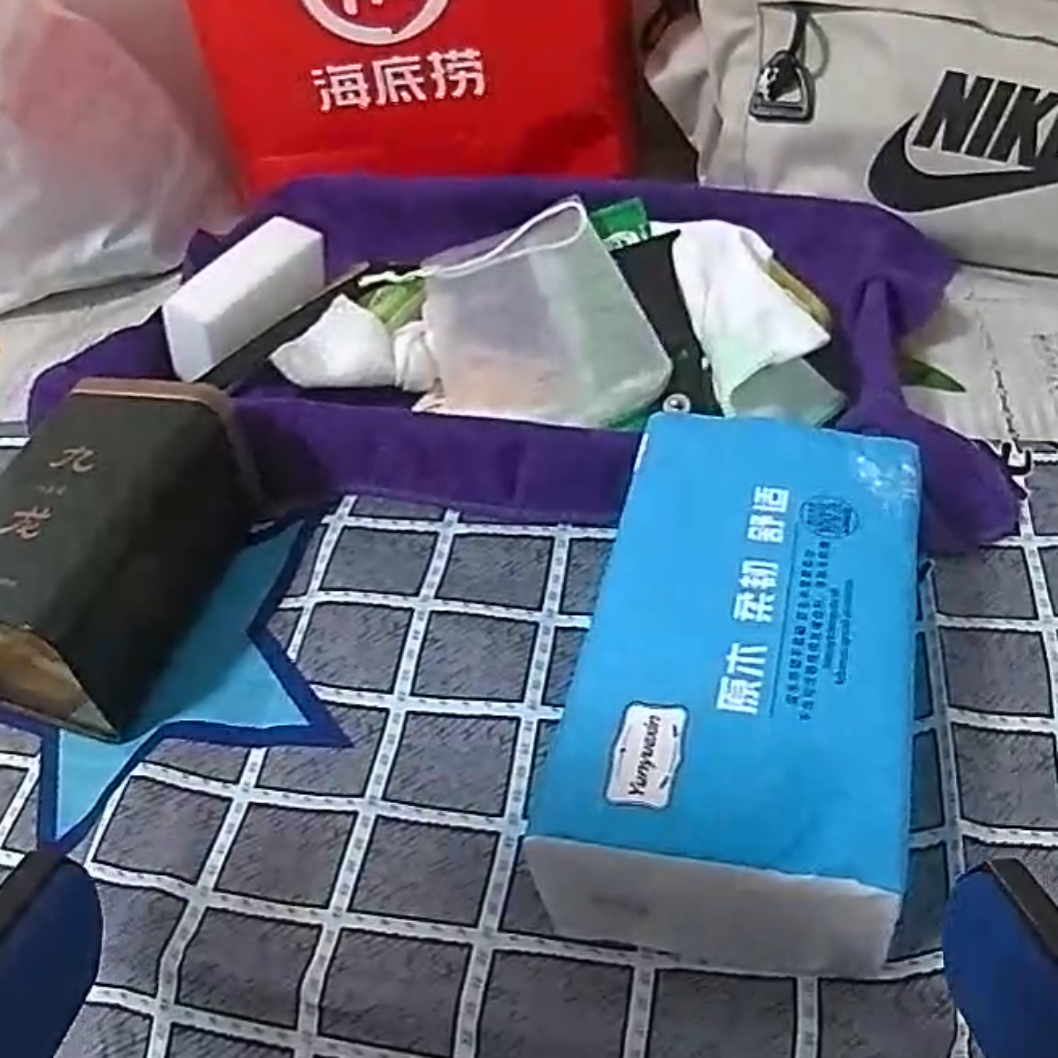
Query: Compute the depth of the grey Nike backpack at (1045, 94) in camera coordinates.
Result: 15.6 in from the camera.
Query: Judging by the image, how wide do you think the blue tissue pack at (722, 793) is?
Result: Best guess: 3.3 in.
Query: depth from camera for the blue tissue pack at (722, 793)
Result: I'd estimate 8.5 in.
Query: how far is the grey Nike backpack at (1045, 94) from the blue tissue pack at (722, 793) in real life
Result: roughly 15.6 in
